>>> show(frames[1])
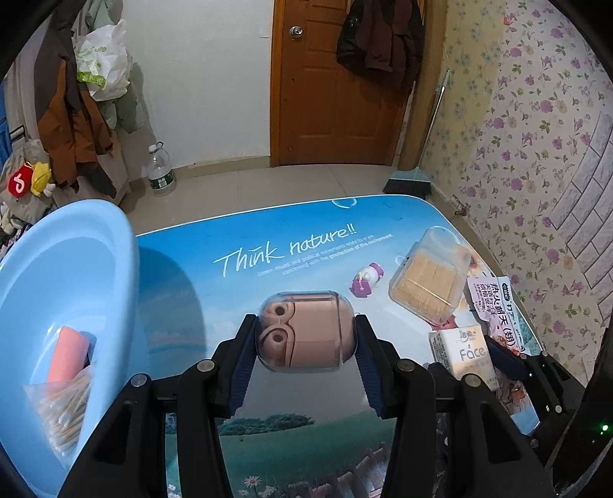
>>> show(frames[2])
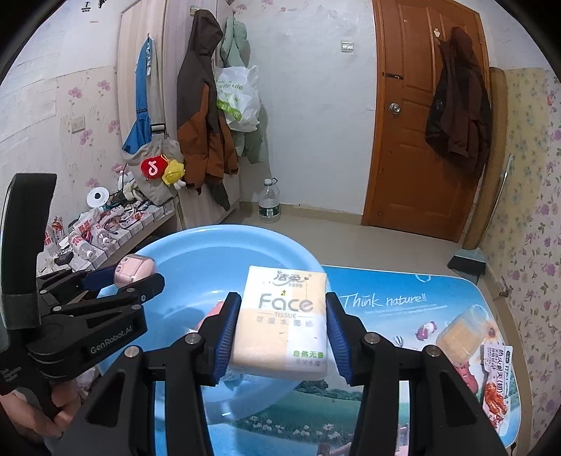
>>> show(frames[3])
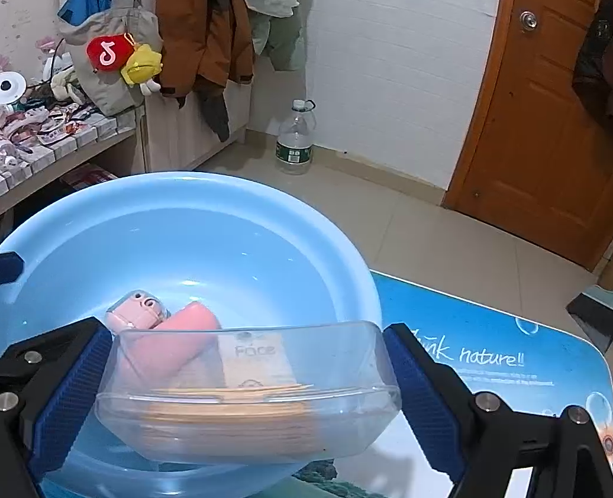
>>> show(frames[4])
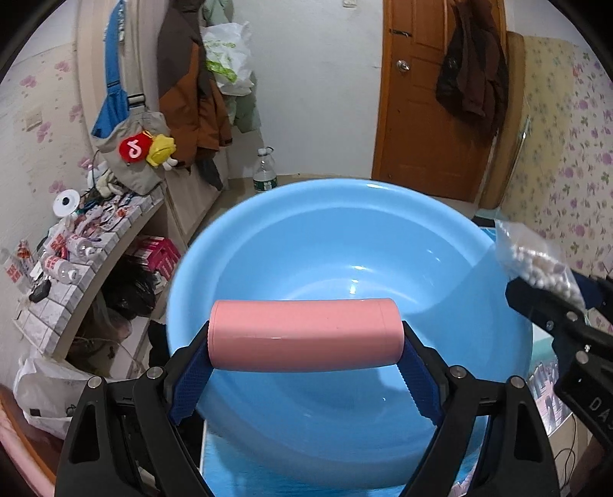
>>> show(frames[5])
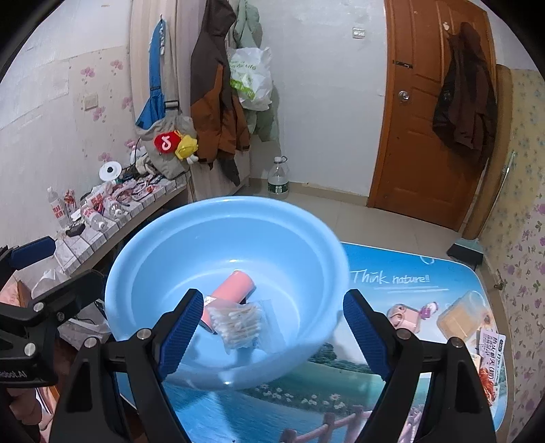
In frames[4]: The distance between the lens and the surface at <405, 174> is 146 centimetres.
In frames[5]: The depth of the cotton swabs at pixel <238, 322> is 19 centimetres.
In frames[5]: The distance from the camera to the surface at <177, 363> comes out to 7 centimetres.
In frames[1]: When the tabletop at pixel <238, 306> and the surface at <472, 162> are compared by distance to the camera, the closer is the tabletop at pixel <238, 306>.
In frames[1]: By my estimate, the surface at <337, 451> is 12 centimetres from the camera.
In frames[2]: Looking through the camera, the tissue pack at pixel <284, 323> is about 10 centimetres away.
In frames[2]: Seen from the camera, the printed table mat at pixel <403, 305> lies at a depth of 29 centimetres.
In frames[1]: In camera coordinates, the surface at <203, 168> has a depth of 134 centimetres.
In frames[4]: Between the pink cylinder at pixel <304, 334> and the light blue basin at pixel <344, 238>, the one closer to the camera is the pink cylinder.
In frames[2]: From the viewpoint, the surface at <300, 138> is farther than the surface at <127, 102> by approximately 61 centimetres.
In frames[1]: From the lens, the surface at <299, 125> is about 129 centimetres away.
